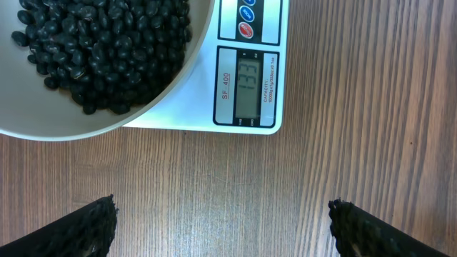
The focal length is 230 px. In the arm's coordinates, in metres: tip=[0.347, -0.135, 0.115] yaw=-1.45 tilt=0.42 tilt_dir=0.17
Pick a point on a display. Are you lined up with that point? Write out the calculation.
Display: pixel (246, 111)
Where the gripper would land: (230, 160)
Error right in the image: about 0.013 m
Error up in the image: about 0.046 m
Image right, in the arm's axes = (cos(yaw), sin(yaw)) = (cos(-1.45), sin(-1.45)) = (0.121, -0.993)
Image up, in the arm's axes = (-sin(yaw), cos(yaw)) = (0.993, 0.121)
Move = error right * image right + error up * image up = 0.013 * (0.121, -0.993) + 0.046 * (0.993, 0.121) = (0.047, -0.007) m
New position = tip + move = (0.347, -0.135) + (0.047, -0.007) = (0.394, -0.142) m
Distance to move = sqrt(0.047^2 + (-0.007)^2) = 0.048 m
Lined up (within 0.02 m)? 0.048 >= 0.02, so no
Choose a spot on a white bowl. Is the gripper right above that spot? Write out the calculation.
White bowl: pixel (41, 116)
Where the gripper would land: (230, 160)
Error right in the image: about -0.118 m
Error up in the image: about 0.039 m
Image right, in the arm's axes = (cos(yaw), sin(yaw)) = (cos(-1.45), sin(-1.45)) = (0.121, -0.993)
Image up, in the arm's axes = (-sin(yaw), cos(yaw)) = (0.993, 0.121)
Move = error right * image right + error up * image up = -0.118 * (0.121, -0.993) + 0.039 * (0.993, 0.121) = (0.024, 0.122) m
New position = tip + move = (0.347, -0.135) + (0.024, 0.122) = (0.371, -0.013) m
Distance to move = sqrt(0.024^2 + 0.122^2) = 0.124 m
Lined up (within 0.02 m)? 0.124 >= 0.02, so no
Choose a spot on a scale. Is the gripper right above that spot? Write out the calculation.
Scale: pixel (227, 100)
Where the gripper would land: (230, 160)
Error right in the image: about -0.003 m
Error up in the image: about 0.055 m
Image right, in the arm's axes = (cos(yaw), sin(yaw)) = (cos(-1.45), sin(-1.45)) = (0.121, -0.993)
Image up, in the arm's axes = (-sin(yaw), cos(yaw)) = (0.993, 0.121)
Move = error right * image right + error up * image up = -0.003 * (0.121, -0.993) + 0.055 * (0.993, 0.121) = (0.054, 0.010) m
New position = tip + move = (0.347, -0.135) + (0.054, 0.010) = (0.401, -0.125) m
Distance to move = sqrt(0.054^2 + 0.010^2) = 0.055 m
Lined up (within 0.02 m)? 0.055 >= 0.02, so no
